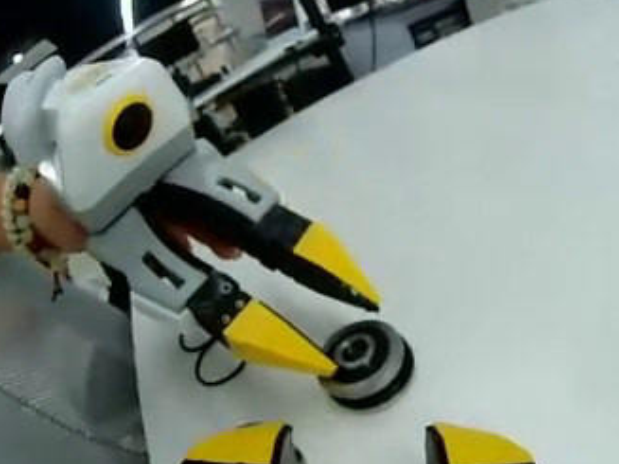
Of the two, the surface at (110,167) and the surface at (88,315), which is closest to the camera? Return JSON.
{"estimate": "surface at (110,167)"}
Is the camera closer to the surface at (167,275) than to the surface at (546,178)? Return JSON.
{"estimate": true}
Need to know if the surface at (167,50) is further from the camera than the surface at (381,141). Return JSON.
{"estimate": true}
please estimate depth for the surface at (434,356)
(Unit: mm) Return JSON.
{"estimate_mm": 171}
